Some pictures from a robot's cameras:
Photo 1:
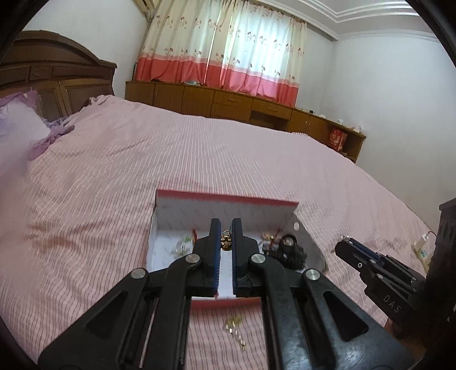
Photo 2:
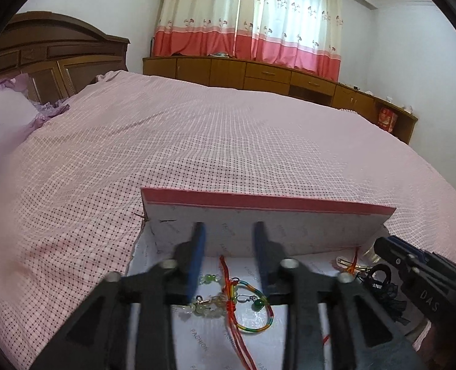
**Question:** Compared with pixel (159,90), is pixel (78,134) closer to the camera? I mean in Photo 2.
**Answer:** Yes.

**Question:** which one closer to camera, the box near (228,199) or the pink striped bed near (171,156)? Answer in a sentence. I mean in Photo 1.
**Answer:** Of the box near (228,199) and the pink striped bed near (171,156), nearest the camera position is the box.

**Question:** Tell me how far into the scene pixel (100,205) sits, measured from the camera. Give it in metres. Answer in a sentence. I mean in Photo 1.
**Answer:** Pixel (100,205) is at a depth of 0.290m.

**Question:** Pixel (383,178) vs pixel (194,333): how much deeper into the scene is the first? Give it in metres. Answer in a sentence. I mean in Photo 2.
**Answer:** The additional distance from the camera to pixel (383,178), beyond pixel (194,333), is 0.245m.

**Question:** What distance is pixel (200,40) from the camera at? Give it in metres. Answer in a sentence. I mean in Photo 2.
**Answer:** Seen from the camera, pixel (200,40) lies at a depth of 1.728m.

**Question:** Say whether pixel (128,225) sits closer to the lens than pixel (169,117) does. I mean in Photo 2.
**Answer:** Yes.

